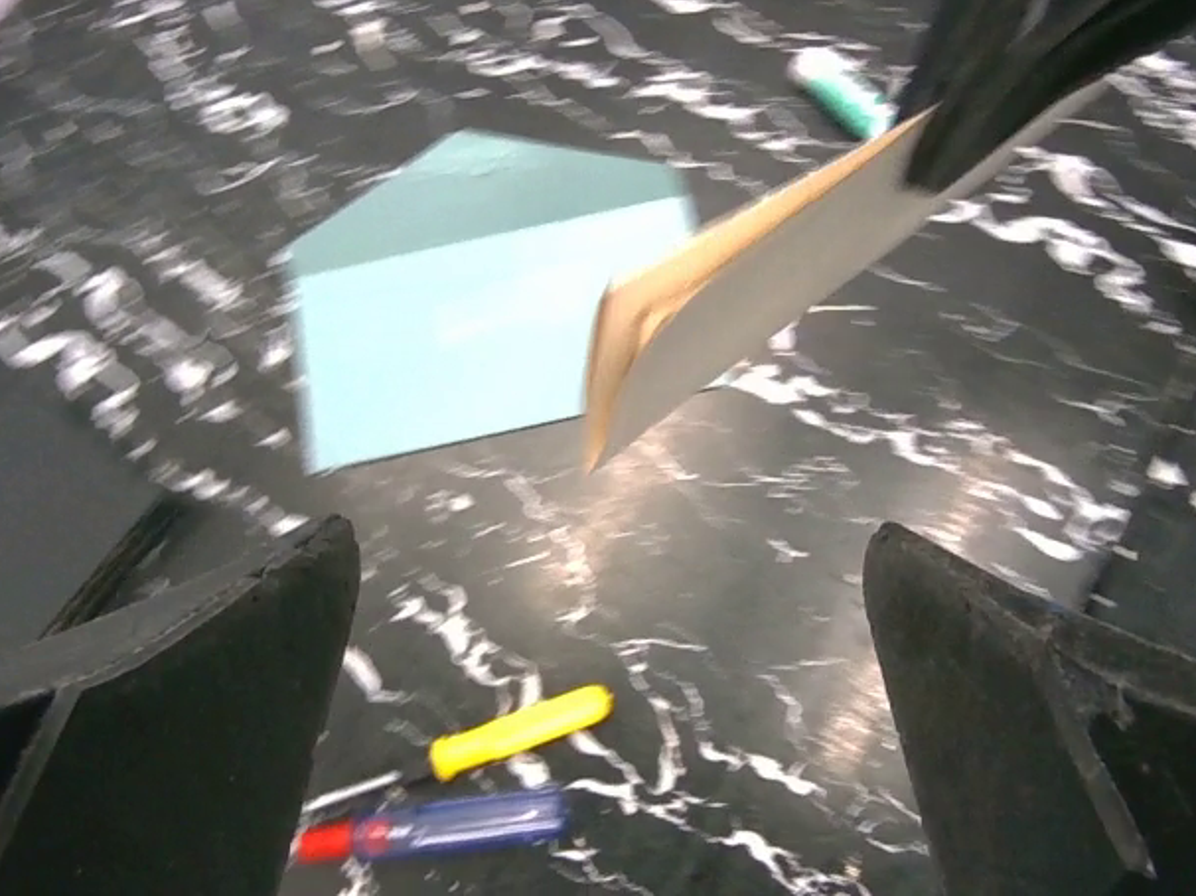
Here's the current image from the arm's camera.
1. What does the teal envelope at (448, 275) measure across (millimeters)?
212 mm
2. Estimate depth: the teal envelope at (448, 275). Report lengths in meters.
0.461 m
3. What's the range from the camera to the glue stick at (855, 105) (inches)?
18.2 in
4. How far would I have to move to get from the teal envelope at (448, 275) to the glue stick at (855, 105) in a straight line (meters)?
0.239 m
